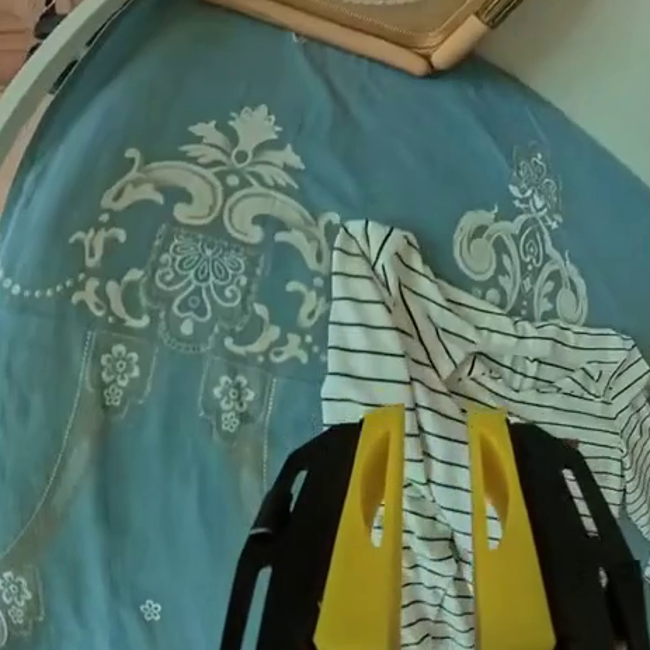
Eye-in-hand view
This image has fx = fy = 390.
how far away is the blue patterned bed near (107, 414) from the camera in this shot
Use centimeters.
26.4 cm
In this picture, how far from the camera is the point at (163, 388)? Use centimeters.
27.7 cm
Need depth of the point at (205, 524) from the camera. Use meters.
0.265 m
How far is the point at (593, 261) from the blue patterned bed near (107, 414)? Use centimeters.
49.3 cm
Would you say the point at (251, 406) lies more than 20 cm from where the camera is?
yep
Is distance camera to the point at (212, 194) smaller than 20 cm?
nope
